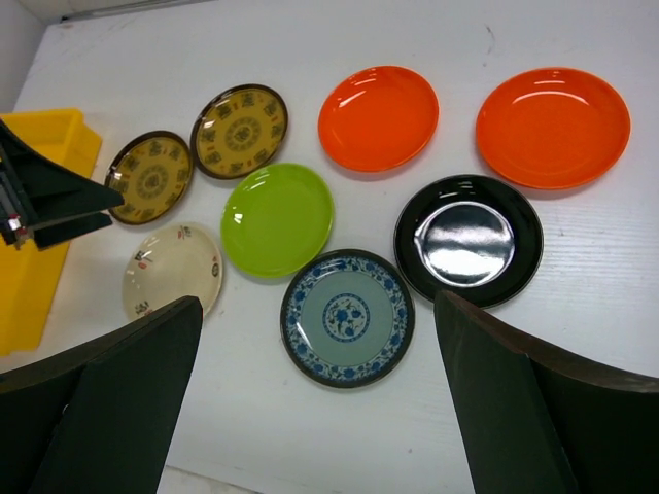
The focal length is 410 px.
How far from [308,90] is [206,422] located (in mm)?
449

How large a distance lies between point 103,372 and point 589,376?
9.6 centimetres

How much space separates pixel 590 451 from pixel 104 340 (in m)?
0.10

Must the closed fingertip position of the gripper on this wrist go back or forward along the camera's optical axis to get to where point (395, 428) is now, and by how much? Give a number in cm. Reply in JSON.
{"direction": "forward", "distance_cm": 26.1}

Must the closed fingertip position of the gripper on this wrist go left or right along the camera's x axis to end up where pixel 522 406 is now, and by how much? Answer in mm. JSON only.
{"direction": "right", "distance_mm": 44}

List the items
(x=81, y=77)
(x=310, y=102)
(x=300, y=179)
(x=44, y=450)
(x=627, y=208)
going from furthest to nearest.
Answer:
(x=81, y=77) → (x=310, y=102) → (x=300, y=179) → (x=627, y=208) → (x=44, y=450)

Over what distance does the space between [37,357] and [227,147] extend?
0.40 metres

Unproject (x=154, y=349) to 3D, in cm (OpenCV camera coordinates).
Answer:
(-4.8, 2.7, 11.0)

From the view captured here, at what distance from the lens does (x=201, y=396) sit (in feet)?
1.57

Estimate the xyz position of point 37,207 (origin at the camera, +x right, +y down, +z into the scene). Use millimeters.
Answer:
(-257, -37, 351)

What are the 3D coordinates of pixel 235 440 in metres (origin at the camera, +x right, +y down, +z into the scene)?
(-0.108, 0.214, 0.452)

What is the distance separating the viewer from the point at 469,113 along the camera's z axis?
19.23 inches

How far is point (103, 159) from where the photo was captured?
0.64 meters

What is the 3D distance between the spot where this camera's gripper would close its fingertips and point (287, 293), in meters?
0.33

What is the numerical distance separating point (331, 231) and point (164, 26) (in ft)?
1.68

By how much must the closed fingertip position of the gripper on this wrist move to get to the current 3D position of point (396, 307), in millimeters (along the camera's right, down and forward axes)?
(76, 43, 291)

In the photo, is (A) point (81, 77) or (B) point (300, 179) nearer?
(B) point (300, 179)

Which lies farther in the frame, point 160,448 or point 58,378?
point 160,448

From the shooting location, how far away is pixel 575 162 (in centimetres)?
43.1

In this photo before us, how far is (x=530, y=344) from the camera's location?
0.09 meters

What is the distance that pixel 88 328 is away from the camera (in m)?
0.55

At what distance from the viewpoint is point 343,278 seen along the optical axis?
467 mm

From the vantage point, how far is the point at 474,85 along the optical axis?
49.7 centimetres

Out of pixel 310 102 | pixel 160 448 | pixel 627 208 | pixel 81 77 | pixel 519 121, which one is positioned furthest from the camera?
pixel 81 77

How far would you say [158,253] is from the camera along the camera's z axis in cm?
55.4

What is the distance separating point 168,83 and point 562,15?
0.57 metres

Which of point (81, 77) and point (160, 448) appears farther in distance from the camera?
point (81, 77)
